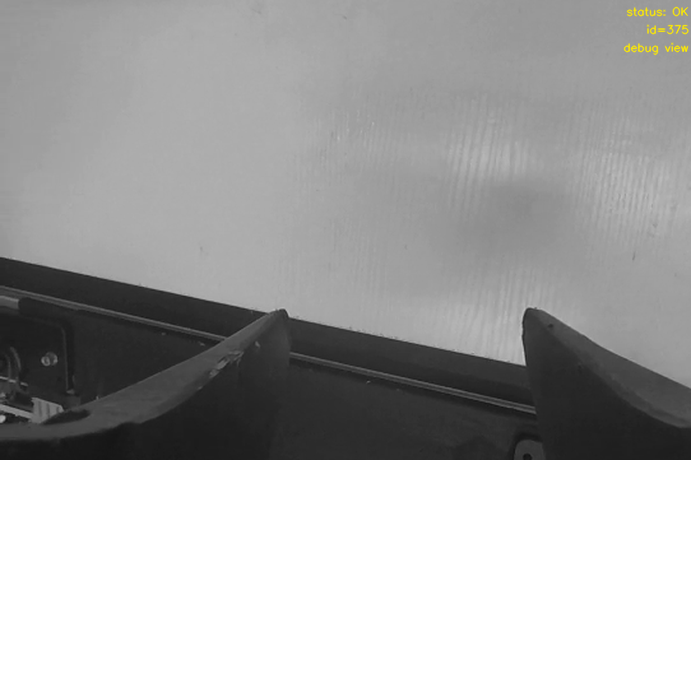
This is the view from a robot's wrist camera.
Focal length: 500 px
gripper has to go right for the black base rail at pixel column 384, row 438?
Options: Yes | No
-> No
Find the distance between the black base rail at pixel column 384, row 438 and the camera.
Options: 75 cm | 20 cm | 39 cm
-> 39 cm
